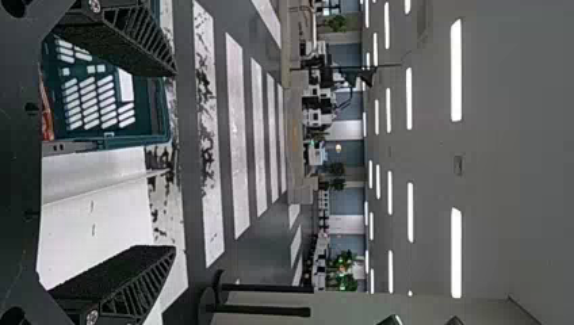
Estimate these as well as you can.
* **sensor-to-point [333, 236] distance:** 14.03 meters
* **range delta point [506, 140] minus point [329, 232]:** -11.37 meters
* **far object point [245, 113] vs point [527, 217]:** point [245, 113]
